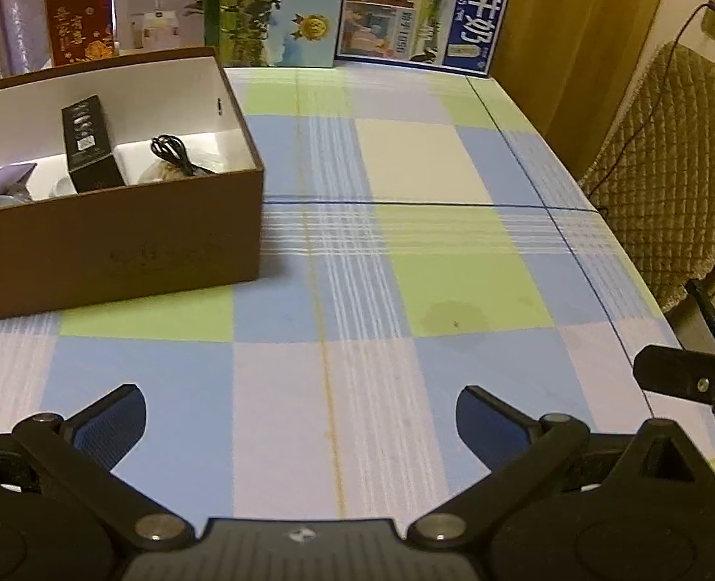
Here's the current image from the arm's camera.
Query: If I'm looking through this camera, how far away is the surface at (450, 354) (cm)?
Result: approximately 38.6cm
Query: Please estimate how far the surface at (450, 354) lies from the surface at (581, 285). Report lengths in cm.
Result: approximately 19.1cm
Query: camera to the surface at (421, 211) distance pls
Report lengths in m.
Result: approximately 0.503m
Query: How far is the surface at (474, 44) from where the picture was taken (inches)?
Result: approximately 28.5in
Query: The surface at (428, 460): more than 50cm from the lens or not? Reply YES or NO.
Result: NO
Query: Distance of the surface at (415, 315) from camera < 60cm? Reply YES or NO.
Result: YES
